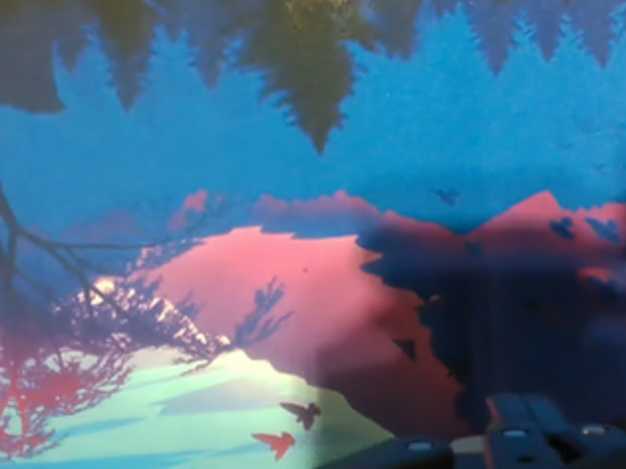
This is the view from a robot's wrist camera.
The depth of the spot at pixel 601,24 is 40.0 centimeters.
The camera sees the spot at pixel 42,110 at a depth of 42.0 centimeters.
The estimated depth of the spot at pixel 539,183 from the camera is 41.4 centimeters.
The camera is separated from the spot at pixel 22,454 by 45.0 centimeters.
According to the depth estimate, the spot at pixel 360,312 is 43.0 centimeters from the camera.
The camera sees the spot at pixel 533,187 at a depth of 41.5 centimeters.
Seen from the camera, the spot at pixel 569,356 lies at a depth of 42.9 centimeters.
